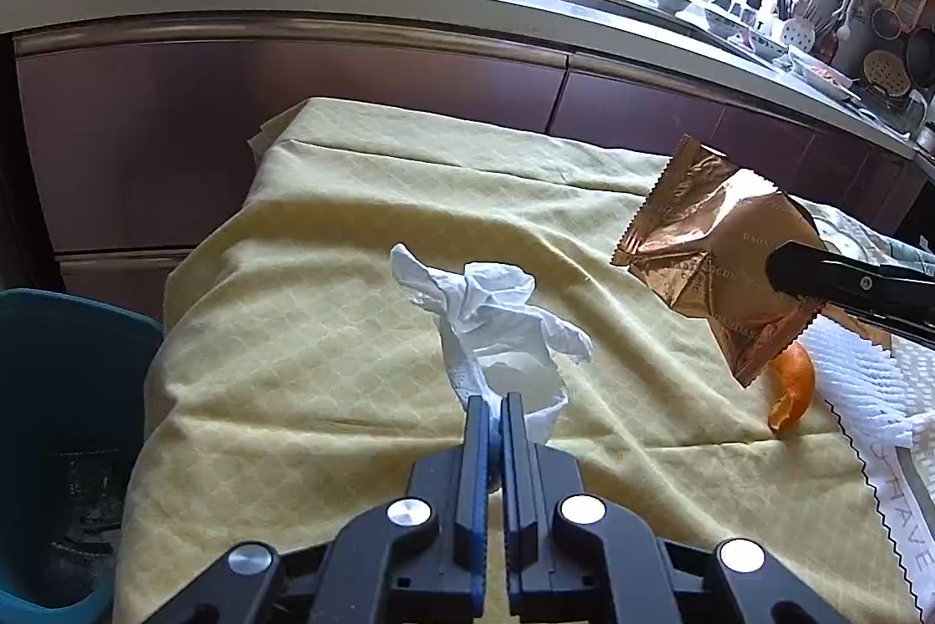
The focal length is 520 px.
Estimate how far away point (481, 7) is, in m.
0.556
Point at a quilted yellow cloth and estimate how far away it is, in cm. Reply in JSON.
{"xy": [335, 373], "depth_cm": 20.9}
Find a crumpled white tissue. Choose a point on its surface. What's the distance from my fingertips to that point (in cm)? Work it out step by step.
Where the fingertips would meet: at (488, 414), depth ~ 13.1 cm
Crumpled white tissue: at (502, 332), depth ~ 14.9 cm
Forward = object depth - fingertip depth = 14.9 - 13.1 = 1.8 cm
Right of the fingertips ~ 0.4 cm
Down from the fingertips ~ -1.9 cm
Distance = sqrt(forward**2 + right**2 + down**2) = sqrt(1.8**2 + 0.4**2 + (-1.9)**2) = 2.6 cm
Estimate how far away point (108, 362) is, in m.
0.267
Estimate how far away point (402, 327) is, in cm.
24.1
